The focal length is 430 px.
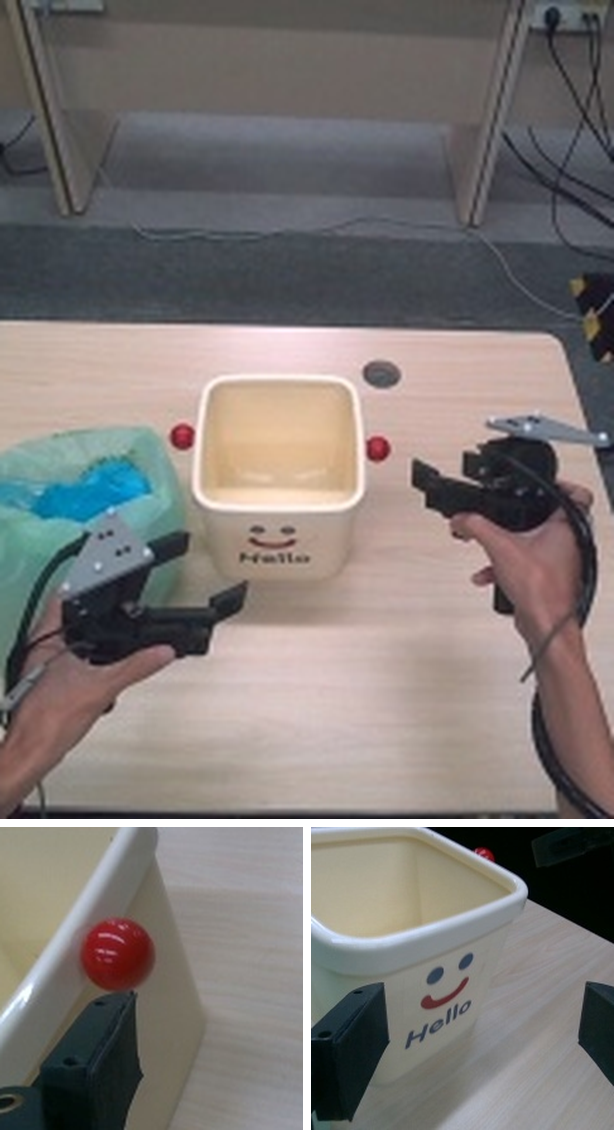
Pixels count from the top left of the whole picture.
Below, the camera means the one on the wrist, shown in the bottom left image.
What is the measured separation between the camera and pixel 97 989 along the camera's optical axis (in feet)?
0.530

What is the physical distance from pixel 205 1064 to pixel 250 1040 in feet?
0.107

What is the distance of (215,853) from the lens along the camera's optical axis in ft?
1.336

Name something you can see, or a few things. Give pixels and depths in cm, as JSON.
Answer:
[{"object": "red knob", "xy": [117, 955], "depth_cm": 14.4}]

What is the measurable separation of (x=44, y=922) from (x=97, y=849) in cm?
9.0

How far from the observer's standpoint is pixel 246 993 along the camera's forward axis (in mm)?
292

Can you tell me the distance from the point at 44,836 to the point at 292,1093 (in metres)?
0.197

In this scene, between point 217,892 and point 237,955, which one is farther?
point 217,892

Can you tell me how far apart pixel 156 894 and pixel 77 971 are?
2.61 inches

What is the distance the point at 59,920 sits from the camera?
0.952 feet

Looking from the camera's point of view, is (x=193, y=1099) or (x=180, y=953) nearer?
(x=180, y=953)

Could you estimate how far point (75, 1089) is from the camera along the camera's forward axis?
7.1 cm

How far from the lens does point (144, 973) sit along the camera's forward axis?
15.2 cm

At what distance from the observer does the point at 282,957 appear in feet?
0.991

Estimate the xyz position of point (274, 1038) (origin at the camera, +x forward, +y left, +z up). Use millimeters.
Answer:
(263, -78, -38)

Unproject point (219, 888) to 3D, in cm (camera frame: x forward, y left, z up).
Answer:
(37.3, -6.0, 7.8)

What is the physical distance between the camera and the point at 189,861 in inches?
16.22

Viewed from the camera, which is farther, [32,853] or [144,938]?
[32,853]
